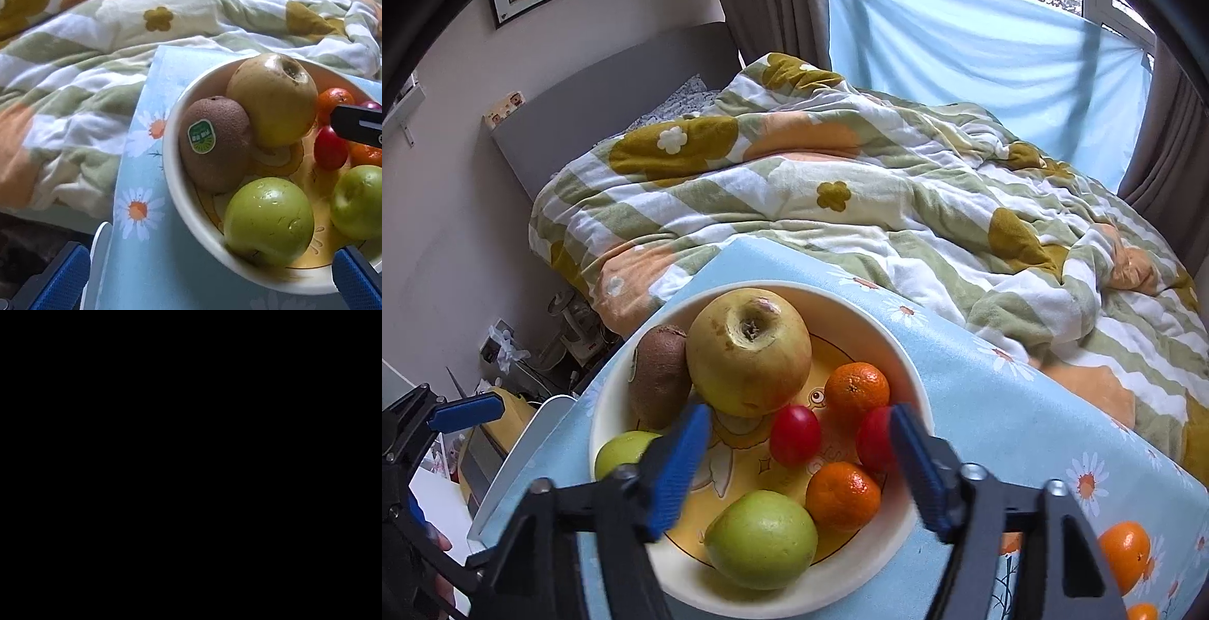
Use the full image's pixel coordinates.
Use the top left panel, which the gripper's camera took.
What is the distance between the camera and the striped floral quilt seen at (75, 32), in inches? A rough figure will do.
22 inches
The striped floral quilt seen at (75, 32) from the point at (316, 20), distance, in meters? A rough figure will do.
0.55 meters
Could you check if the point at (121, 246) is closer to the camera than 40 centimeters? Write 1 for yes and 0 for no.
1
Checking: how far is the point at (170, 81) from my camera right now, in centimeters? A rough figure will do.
27 centimeters
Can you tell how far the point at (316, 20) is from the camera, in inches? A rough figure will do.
23 inches
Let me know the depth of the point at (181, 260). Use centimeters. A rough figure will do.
18 centimeters
